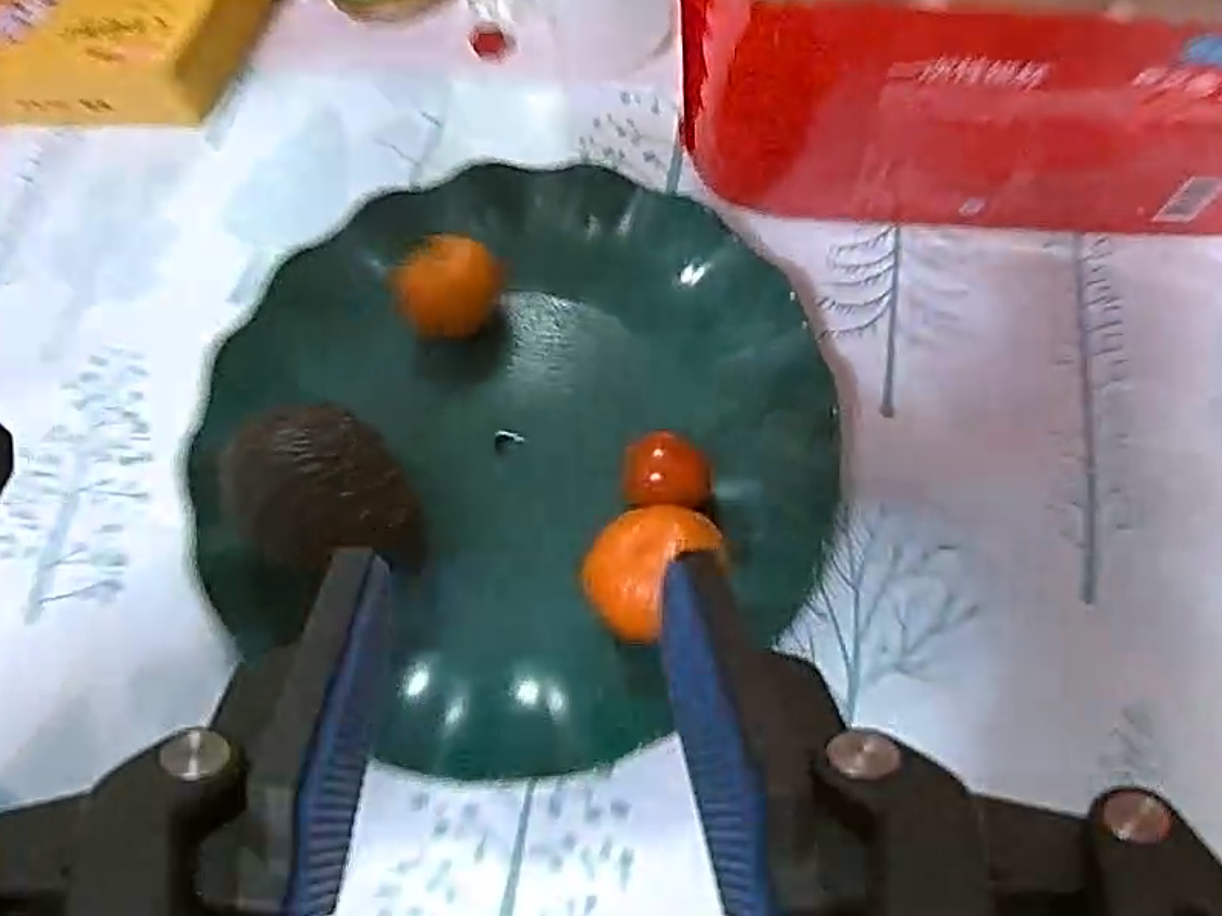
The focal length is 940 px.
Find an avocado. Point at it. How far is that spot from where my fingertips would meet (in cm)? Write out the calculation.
Where the fingertips would meet: at (531, 589), depth: about 12.9 cm
Avocado: at (309, 477), depth: about 29.6 cm
Forward = object depth - fingertip depth = 29.6 - 12.9 = 16.7 cm
Right of the fingertips: about -7.0 cm
Down from the fingertips: about 1.1 cm
Distance = sqrt(forward^2 + right^2 + down^2) = sqrt(16.7^2 + (-7.0)^2 + 1.1^2) = 18.1 cm
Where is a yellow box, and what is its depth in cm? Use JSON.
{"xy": [131, 33], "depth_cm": 43.9}
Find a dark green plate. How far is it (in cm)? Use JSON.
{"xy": [643, 317], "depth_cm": 35.7}
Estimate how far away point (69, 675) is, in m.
0.328
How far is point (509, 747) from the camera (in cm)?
27.9
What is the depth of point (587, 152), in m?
0.411
